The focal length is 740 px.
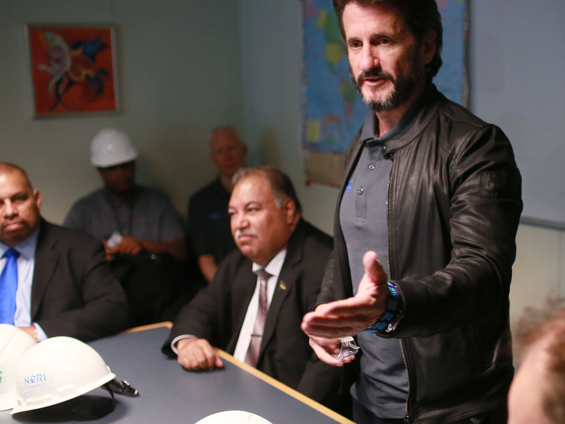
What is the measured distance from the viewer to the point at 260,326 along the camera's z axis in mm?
2709

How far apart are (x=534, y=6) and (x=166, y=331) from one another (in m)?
2.02

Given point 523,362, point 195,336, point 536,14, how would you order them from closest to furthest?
point 523,362 → point 195,336 → point 536,14

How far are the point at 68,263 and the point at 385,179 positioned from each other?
1.76 m

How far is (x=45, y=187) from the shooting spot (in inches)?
199

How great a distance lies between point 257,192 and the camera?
2.70m

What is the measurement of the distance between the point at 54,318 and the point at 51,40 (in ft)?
9.01

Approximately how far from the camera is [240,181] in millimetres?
2772

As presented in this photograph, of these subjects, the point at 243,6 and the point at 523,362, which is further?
the point at 243,6

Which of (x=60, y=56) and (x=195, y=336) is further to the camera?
(x=60, y=56)

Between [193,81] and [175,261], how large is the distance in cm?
143

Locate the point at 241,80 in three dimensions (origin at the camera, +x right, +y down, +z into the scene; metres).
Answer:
(-0.30, -0.99, 5.68)

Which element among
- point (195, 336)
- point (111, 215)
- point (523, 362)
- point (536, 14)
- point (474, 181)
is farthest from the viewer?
point (111, 215)

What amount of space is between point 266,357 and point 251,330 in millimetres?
164

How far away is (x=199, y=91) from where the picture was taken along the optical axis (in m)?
5.54

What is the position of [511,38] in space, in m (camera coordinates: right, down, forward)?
(1.00, -0.76, 3.20)

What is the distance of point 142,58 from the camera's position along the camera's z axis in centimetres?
534

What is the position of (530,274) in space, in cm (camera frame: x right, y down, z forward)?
(110, 28, 318)

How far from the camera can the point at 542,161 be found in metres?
3.09

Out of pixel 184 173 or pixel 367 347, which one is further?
pixel 184 173

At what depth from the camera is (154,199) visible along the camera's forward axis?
500 cm

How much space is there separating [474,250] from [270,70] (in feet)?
13.2

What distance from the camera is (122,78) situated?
5.29 m
